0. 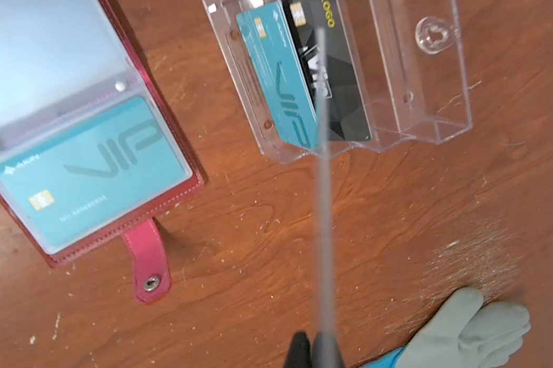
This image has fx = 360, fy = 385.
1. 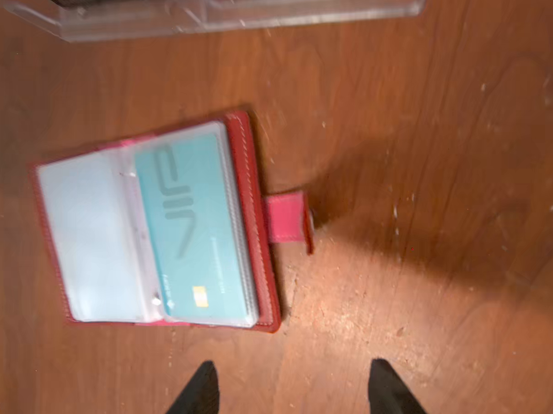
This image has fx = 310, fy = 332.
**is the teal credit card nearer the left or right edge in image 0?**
left

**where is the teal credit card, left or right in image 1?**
left

